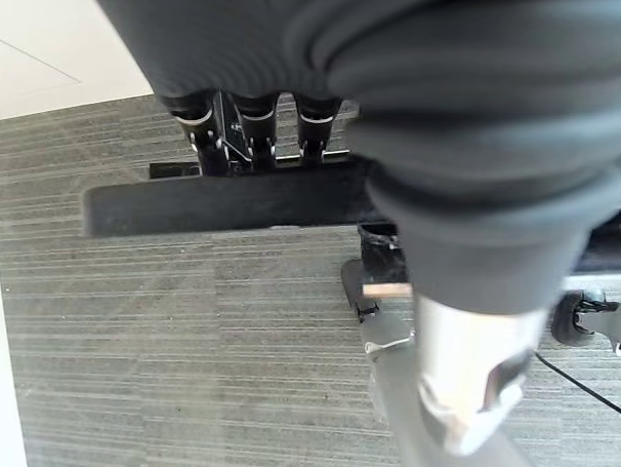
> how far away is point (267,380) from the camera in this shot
70.8 centimetres
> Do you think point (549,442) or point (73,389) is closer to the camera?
point (549,442)
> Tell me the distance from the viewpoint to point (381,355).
34.9 centimetres
